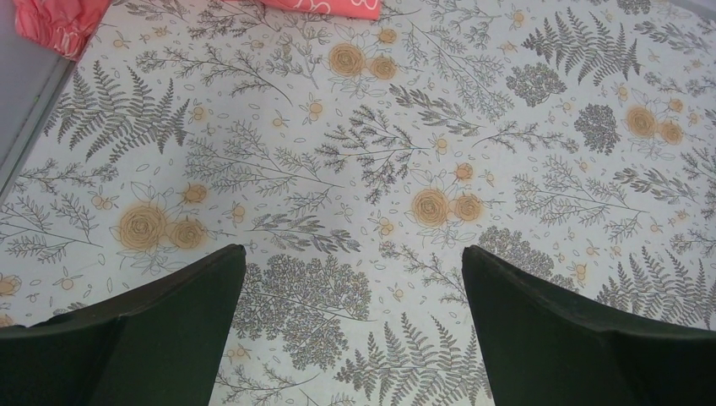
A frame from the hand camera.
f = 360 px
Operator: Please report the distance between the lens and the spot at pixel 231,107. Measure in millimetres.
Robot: About 366 mm.
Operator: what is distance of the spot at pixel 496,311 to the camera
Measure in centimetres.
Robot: About 11.4 cm.
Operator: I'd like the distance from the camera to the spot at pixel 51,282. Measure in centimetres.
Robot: About 31.8 cm.
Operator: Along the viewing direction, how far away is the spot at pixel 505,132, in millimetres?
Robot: About 405 mm.
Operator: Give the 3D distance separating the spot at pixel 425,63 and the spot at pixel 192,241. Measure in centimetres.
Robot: About 30.9 cm.
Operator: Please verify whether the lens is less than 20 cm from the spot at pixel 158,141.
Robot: No.
